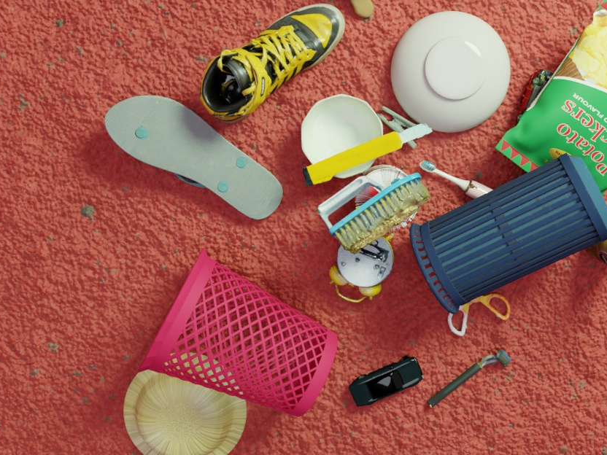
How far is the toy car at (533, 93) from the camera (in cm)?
98.1
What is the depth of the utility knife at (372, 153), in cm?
92.8
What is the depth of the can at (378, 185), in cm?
94.7
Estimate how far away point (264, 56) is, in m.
0.880
